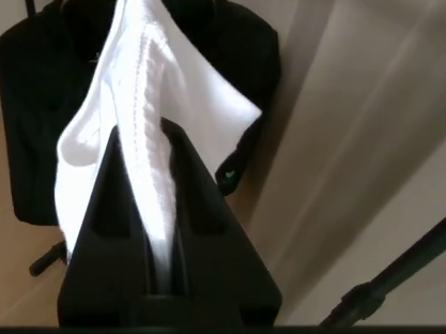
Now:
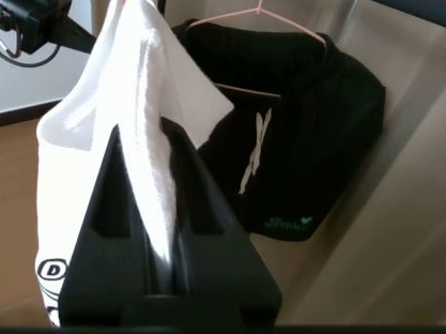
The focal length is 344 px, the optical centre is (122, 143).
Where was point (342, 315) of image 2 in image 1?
[278, 245]
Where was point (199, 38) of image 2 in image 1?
[81, 12]
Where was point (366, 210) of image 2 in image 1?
[280, 149]
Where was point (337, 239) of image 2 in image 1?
[260, 181]
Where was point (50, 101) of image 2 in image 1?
out of view
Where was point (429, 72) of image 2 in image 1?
[311, 6]
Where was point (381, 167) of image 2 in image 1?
[285, 107]
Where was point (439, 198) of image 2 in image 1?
[340, 125]
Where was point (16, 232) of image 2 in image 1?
out of view
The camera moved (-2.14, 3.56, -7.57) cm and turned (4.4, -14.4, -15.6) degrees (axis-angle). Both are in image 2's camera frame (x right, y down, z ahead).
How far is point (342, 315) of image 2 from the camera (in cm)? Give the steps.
In image 1: (278, 245)
Lens distortion: too large to triangulate
Depth by eye ~ 76.2 cm
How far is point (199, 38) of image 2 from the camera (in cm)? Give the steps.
In image 1: (81, 12)
Lens distortion: small
Without the rotation = (81, 12) rotated by (-4.4, 14.4, 15.6) degrees = (200, 45)
Shift in y = 45 - 38 = 7 px, too small to triangulate
Depth by eye ~ 57.4 cm
